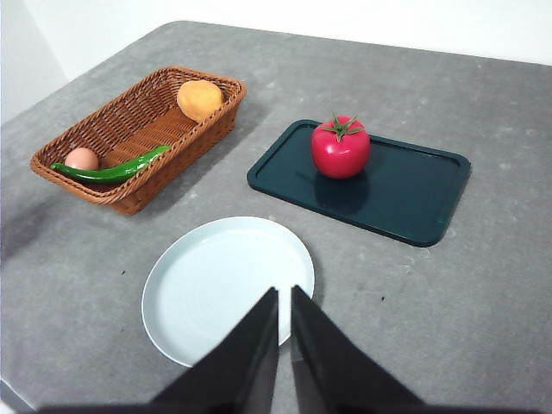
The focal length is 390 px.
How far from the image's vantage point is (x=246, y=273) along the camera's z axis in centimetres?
43.4

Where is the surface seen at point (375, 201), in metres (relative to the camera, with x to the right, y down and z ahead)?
(0.115, -0.006, 0.483)

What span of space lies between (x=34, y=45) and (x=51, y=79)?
0.413ft

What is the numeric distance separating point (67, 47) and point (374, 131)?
1234 mm

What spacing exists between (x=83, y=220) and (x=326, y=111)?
396 millimetres

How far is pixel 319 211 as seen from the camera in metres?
0.484

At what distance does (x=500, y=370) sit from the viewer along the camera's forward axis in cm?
33.7

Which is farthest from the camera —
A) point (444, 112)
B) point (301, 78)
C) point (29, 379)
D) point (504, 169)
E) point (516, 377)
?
point (301, 78)

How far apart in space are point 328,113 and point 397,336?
1.243 feet

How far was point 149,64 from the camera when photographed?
83.4 centimetres

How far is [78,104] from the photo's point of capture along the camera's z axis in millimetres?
754

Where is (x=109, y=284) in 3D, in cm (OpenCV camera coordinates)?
(-20.1, 9.1, 45.4)

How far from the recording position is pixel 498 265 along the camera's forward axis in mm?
406

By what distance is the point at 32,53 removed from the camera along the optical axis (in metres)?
1.329

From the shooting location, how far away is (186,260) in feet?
1.493

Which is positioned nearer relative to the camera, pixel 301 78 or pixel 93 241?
pixel 93 241

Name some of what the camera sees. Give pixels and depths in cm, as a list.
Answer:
- dark tray [414,194]: 48.2 cm
- tomato [341,147]: 46.6 cm
- pale plate [199,294]: 42.3 cm
- wicker basket [130,194]: 48.6 cm

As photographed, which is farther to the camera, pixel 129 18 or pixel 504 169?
pixel 129 18
